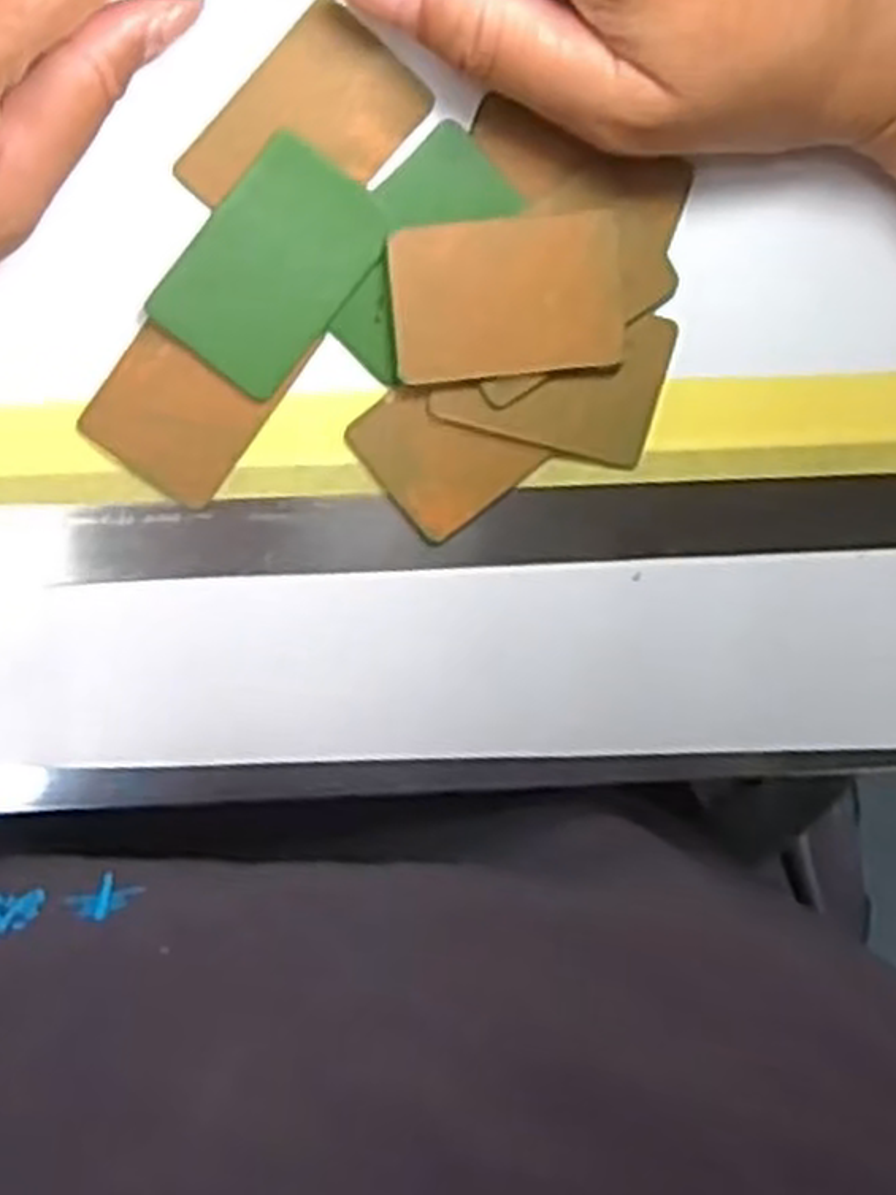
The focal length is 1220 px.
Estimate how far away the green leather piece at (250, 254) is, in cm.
27.3
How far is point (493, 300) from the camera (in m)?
0.270
